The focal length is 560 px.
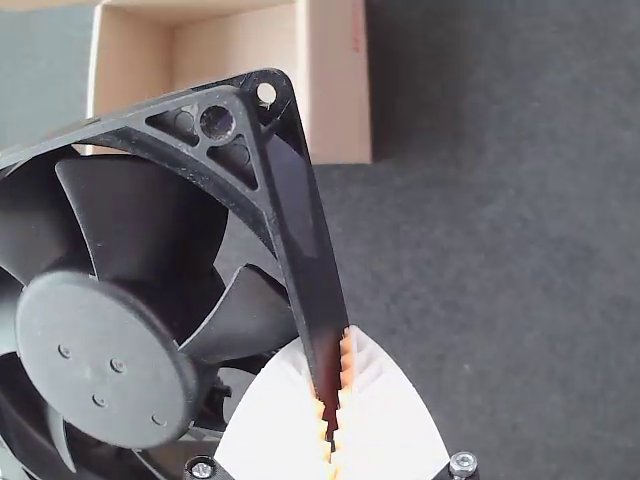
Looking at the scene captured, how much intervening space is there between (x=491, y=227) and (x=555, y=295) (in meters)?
0.059

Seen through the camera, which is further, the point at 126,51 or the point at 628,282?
the point at 126,51

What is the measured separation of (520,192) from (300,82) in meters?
0.148

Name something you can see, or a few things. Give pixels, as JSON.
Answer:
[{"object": "fan", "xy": [130, 300]}]

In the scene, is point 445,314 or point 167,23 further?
point 167,23

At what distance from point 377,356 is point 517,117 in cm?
23.2

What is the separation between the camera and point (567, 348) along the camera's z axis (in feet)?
1.015

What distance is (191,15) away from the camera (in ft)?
1.251

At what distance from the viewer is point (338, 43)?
0.986 ft

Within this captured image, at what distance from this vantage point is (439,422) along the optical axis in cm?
34.9

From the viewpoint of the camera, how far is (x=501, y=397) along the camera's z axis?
32.9 centimetres

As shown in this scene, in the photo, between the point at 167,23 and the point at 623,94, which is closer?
the point at 623,94

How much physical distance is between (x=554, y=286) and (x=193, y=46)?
12.71 inches

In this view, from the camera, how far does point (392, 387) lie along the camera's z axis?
0.406ft

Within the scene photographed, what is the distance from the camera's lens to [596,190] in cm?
29.5

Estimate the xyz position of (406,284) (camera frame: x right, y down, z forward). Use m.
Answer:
(0.050, 0.021, 0.351)

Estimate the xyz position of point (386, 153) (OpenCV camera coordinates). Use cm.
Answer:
(3.8, -6.3, 35.0)

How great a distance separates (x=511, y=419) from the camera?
1.074 ft
